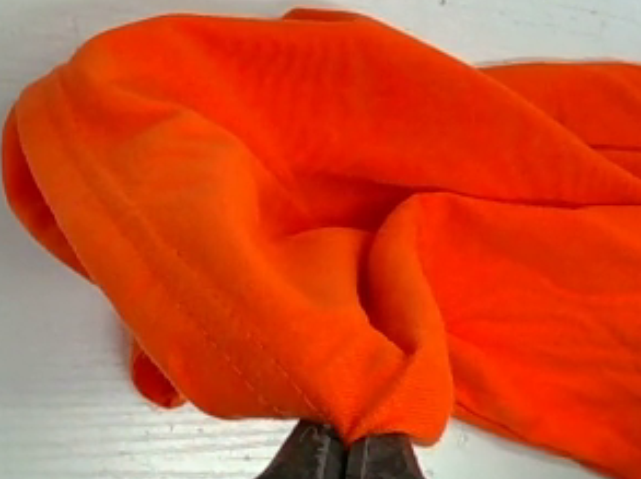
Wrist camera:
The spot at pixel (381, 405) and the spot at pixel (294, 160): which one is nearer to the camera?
Closer: the spot at pixel (381, 405)
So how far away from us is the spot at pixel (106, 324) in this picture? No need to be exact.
The camera is 0.31m from the spot at pixel (106, 324).
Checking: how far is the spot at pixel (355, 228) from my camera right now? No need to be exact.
I'd say 0.33m.
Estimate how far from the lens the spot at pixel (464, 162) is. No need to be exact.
Around 0.33m.
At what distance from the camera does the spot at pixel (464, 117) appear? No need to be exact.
I'd estimate 0.32m.
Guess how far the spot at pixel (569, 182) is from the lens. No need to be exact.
0.34m from the camera.
